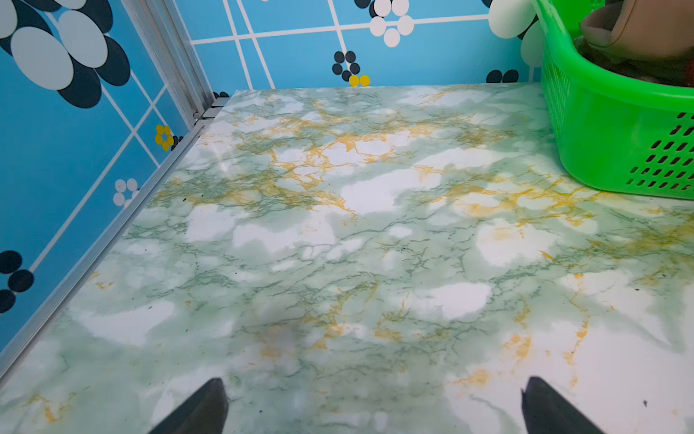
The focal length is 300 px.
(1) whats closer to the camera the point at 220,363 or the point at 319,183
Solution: The point at 220,363
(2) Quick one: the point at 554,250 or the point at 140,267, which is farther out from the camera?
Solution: The point at 140,267
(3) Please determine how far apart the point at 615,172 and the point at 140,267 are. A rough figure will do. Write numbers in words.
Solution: Fifteen inches
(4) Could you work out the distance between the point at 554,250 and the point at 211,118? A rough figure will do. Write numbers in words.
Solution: Seventeen inches
